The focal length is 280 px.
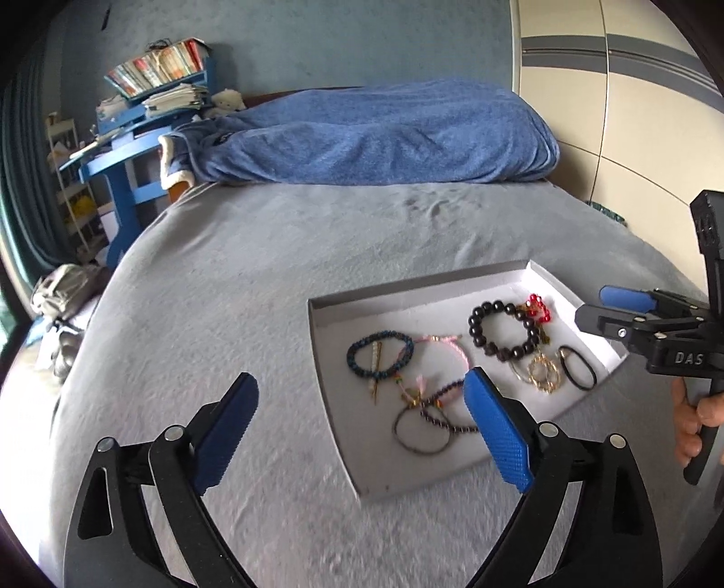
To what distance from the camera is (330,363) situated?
0.808 feet

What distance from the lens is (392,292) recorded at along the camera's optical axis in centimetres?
28.8

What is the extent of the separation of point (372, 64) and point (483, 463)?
1.761m

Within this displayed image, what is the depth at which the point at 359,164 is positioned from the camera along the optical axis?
765 mm

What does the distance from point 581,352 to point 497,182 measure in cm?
75.8

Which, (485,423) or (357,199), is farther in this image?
(357,199)

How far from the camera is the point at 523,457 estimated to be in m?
0.061

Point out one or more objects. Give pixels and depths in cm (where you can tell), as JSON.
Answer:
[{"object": "shallow white tray", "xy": [407, 296], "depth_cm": 29.6}, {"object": "gold ring bracelet", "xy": [545, 372]}, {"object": "blue braided bracelet", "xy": [380, 353]}, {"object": "black bead bracelet", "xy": [505, 332]}, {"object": "black hair tie", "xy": [578, 367]}, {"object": "purple bead bracelet", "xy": [430, 423]}]

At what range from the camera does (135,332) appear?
10.36 inches

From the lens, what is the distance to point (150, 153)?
1150 mm

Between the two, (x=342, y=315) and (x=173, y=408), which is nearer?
(x=173, y=408)

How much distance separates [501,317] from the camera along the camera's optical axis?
0.286 metres

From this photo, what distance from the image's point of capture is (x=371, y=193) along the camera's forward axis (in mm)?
680

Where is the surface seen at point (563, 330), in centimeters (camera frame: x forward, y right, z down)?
(26.4, 23.6, 3.7)

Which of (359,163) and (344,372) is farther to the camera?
(359,163)

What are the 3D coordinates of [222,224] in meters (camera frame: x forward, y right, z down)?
(0.522, -0.294, -0.158)

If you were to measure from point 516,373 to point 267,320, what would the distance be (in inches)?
10.34

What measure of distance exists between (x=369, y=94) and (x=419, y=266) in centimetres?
87.8
